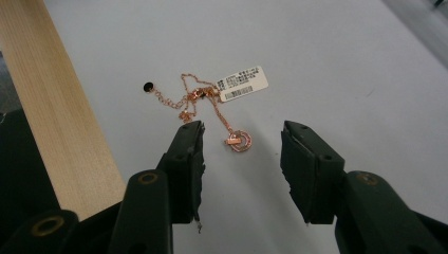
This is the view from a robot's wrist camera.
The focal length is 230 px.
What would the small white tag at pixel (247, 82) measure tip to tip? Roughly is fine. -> 3 centimeters
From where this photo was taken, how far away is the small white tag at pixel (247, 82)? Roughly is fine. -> 14 centimeters
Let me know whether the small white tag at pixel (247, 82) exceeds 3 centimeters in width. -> no
